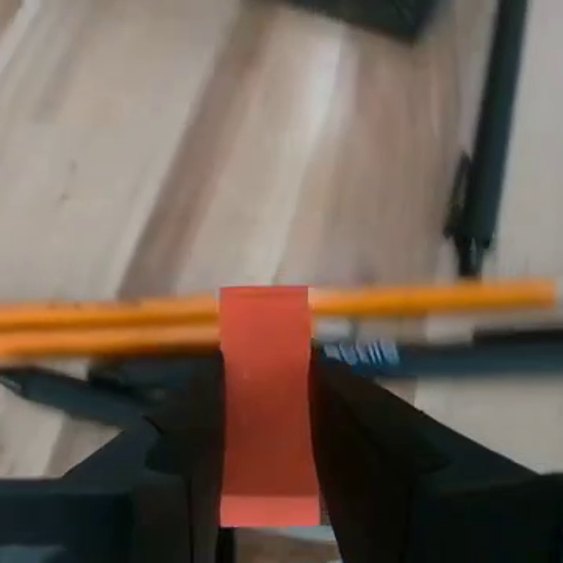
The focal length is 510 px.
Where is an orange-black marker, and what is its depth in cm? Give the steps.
Location: (265, 360)
Edge pixels: (269, 288), (269, 524)
Apparent span = 524 - 288 = 236 px
Physical span ~ 4.5 cm
Distance from the camera = focal length * physical span / apparent span = 510 * 4.5 / 236 = 9.7 cm
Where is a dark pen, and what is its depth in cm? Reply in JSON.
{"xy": [498, 352], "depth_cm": 12.7}
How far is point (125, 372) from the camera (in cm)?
13.5
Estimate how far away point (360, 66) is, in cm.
17.7
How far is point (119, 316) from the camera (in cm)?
13.7
